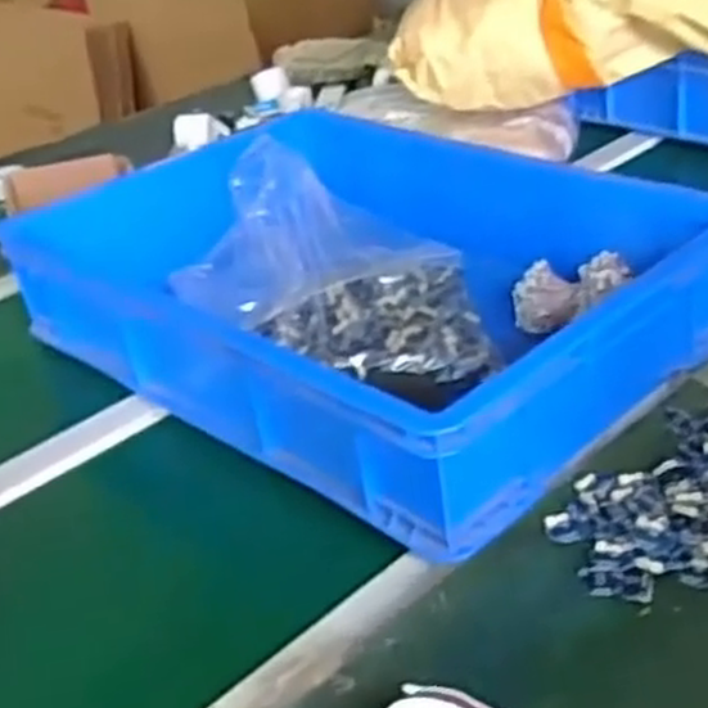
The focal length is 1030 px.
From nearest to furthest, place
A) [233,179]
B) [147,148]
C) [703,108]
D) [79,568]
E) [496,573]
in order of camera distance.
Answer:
[496,573] → [79,568] → [233,179] → [703,108] → [147,148]

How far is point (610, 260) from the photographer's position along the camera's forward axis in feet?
3.02

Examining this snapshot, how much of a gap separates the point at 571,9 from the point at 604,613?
0.80m

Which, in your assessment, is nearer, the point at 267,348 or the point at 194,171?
the point at 267,348

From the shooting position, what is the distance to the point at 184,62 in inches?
103.38

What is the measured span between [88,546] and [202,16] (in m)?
2.00

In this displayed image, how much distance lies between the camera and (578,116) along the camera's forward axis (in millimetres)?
1396

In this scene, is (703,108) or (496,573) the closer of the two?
(496,573)

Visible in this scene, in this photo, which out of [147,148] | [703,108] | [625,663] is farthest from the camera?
[147,148]

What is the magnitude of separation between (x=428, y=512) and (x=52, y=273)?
1.666 ft

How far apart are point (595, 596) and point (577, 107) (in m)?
0.90

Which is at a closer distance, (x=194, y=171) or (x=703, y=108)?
(x=194, y=171)

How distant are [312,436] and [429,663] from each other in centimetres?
19.7

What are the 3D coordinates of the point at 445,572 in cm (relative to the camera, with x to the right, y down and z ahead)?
(6.1, 14.6, 68.3)

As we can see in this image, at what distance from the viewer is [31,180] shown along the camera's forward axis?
1.30m

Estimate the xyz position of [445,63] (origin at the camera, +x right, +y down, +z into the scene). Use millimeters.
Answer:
(111, -352, 1235)

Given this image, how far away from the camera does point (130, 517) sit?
0.85 meters

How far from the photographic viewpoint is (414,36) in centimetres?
123.7

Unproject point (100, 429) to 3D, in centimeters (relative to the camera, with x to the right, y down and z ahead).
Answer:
(-21.8, 6.6, 91.2)

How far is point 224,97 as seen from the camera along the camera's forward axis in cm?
165.0

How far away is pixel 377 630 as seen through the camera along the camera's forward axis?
63.8 cm

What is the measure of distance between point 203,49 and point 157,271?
1741mm

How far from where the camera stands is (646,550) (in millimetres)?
668
